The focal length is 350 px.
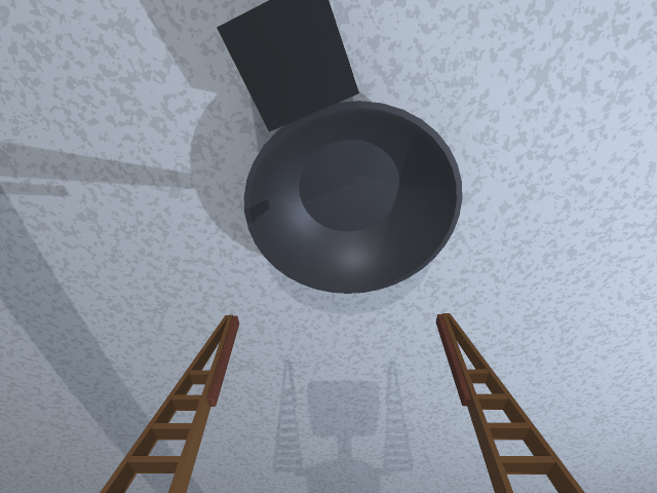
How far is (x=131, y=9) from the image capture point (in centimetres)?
16.6

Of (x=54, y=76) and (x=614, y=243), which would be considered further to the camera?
(x=614, y=243)

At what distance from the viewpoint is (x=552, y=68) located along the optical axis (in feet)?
0.598

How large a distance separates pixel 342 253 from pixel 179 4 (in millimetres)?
160

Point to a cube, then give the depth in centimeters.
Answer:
(290, 59), 14.0 centimeters

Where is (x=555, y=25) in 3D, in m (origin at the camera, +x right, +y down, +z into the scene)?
(0.112, -0.109, 0.171)

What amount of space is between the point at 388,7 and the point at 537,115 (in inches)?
4.03

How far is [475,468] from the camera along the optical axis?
0.461 metres

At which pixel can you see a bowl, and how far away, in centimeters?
(353, 197), 22.1 centimeters

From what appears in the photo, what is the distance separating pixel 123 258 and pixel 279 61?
19.0 cm

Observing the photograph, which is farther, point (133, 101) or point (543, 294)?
point (543, 294)

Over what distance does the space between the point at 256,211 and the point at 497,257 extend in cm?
17.7

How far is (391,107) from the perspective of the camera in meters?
0.159

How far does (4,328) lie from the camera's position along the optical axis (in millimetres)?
294

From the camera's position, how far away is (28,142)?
0.202m

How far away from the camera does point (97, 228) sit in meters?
0.237

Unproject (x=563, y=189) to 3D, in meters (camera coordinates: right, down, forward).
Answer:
(0.151, -0.037, 0.223)

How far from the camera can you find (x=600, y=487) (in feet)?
1.639
